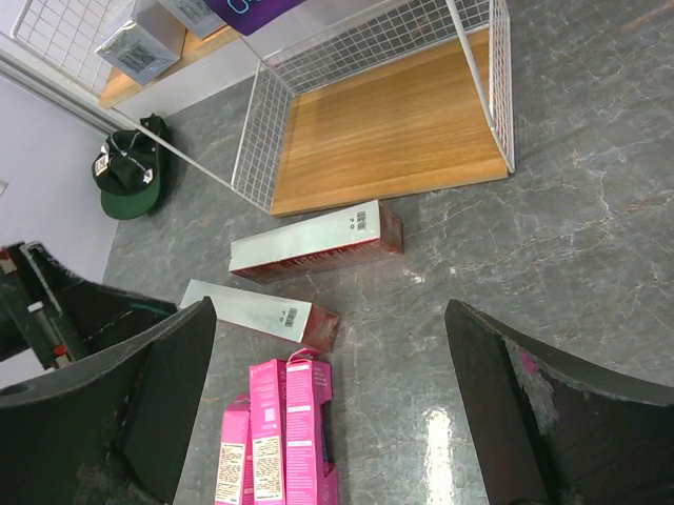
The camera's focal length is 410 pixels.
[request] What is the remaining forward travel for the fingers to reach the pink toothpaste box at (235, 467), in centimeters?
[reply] 2.2 centimeters.
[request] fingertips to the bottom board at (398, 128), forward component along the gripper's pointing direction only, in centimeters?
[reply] 33.2 centimeters.
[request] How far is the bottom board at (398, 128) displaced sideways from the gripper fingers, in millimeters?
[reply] Right 77 millimeters.
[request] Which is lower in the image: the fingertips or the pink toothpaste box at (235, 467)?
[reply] The pink toothpaste box at (235, 467).
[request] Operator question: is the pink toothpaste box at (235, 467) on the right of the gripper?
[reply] No.
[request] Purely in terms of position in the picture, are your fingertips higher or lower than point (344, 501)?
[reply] Higher.
